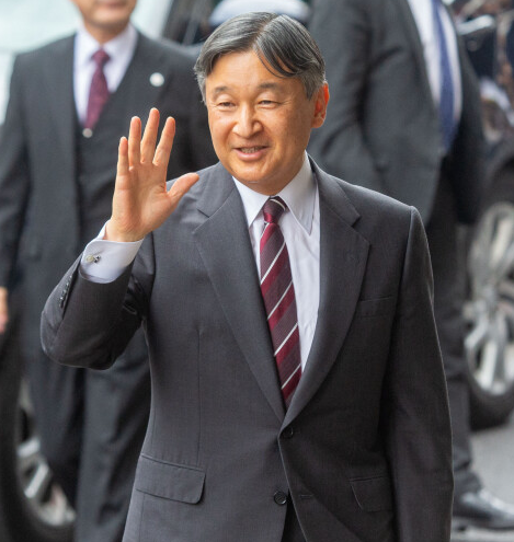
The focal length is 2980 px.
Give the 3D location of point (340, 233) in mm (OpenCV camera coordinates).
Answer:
(139, -62, 4974)

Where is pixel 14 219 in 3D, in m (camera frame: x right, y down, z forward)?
(-0.65, -0.14, 8.04)

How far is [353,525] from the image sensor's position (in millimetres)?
4983

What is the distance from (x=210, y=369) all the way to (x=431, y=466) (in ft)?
1.46

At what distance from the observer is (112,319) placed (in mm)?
4713

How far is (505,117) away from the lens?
473 inches

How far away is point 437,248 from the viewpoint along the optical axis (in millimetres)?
9886

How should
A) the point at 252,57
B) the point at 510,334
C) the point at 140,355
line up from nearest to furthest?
the point at 252,57 < the point at 140,355 < the point at 510,334

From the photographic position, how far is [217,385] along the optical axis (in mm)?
4901

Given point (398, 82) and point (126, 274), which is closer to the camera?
point (126, 274)

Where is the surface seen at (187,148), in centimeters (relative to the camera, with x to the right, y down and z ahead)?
(-19, -33, 813)

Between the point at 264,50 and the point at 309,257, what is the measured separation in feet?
1.61

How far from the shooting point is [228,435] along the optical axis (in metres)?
4.92

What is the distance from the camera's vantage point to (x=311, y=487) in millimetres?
4897

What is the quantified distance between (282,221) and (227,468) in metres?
0.42

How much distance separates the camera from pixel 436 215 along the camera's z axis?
982 cm

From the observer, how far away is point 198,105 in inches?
323

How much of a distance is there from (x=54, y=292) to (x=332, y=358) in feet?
1.53

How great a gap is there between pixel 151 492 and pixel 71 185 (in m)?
2.97

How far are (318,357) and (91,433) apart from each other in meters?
3.32

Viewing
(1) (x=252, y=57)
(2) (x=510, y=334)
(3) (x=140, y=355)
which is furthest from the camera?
(2) (x=510, y=334)

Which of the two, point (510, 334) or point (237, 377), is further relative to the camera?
point (510, 334)
